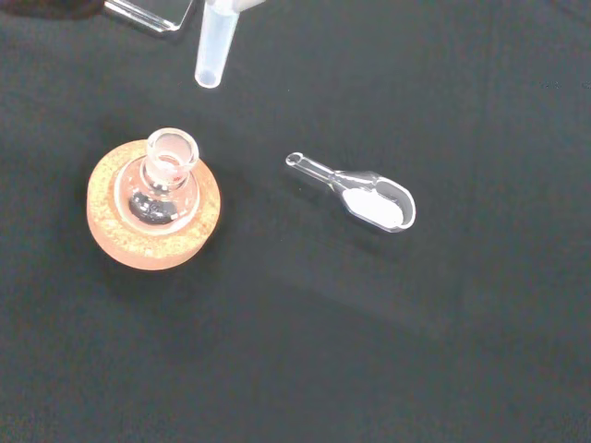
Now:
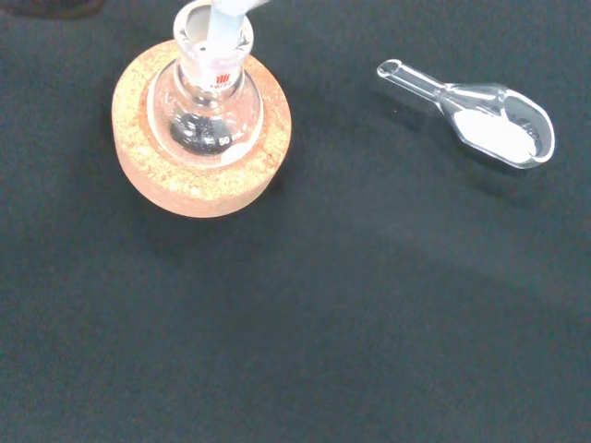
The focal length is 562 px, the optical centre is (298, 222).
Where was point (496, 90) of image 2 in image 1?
[371, 177]
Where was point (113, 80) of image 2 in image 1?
[85, 167]
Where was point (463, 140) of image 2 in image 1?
[349, 211]
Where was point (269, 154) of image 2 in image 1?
[203, 224]
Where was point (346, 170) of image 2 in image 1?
[262, 233]
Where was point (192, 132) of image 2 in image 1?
[146, 209]
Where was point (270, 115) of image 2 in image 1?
[204, 196]
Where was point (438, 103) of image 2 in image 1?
[330, 184]
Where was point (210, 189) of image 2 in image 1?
[159, 250]
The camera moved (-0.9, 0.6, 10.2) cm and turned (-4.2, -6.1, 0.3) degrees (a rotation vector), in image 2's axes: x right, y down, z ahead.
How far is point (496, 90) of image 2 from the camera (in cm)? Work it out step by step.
Match in image 1: (371, 177)
Lens distortion: small
Without the rotation = (371, 177) rotated by (4.2, 6.1, -0.3) degrees = (434, 133)
Shift in x = 434 − 496 = -62 px
Pixels from centre = 434 − 298 = 136 px
Depth = (focal length × move right − pixels from centre × move ahead) / shift = (562 × (-0.9) − 136 × 10.2) / (-62) = (-505.8 − 1387.2) / (-62) = -1893 / (-62) = 30.5 cm
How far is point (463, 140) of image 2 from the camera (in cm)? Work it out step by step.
Match in image 1: (349, 211)
Lens distortion: small
Without the rotation = (349, 211) rotated by (4.2, 6.1, -0.3) degrees = (410, 169)
Shift in x = 410 − 463 = -53 px
Pixels from centre = 410 − 298 = 112 px
Depth = (focal length × move right − pixels from centre × move ahead) / shift = (562 × (-0.9) − 112 × 10.2) / (-53) = (-505.8 − 1142.4) / (-53) = -1648.2 / (-53) = 31.1 cm
